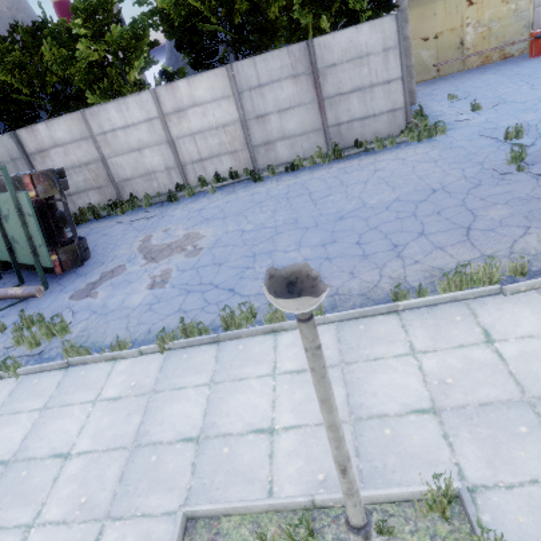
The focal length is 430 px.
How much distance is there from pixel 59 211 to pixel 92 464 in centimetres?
801

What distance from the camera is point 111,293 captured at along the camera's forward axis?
33.3 feet

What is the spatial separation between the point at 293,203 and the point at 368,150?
4.02 meters

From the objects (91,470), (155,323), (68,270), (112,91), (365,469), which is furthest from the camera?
(112,91)

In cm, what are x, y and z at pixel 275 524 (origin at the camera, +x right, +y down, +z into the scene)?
(4, 264, 448)

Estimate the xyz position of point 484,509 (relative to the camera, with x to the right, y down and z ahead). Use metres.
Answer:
(1.99, 2.25, 4.17)

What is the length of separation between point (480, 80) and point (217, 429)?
64.2 ft

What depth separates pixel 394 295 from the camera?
23.2 feet

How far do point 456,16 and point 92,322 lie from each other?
70.9 ft

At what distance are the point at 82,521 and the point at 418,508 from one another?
151 inches

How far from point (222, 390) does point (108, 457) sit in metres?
1.79

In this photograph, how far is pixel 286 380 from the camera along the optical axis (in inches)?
246

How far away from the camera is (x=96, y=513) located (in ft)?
16.6

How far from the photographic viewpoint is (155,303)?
30.0 feet

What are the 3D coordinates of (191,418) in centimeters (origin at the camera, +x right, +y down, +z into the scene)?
(-113, 210, 602)

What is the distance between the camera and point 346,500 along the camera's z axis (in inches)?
111

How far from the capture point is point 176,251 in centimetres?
1132

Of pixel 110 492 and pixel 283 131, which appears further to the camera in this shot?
pixel 283 131

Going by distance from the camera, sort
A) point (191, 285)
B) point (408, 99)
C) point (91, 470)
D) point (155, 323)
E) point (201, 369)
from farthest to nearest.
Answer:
point (408, 99), point (191, 285), point (155, 323), point (201, 369), point (91, 470)

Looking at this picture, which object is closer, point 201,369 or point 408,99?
point 201,369

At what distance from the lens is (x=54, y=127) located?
1528 cm

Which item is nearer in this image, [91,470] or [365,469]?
[365,469]

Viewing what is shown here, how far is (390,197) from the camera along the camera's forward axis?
1089 cm
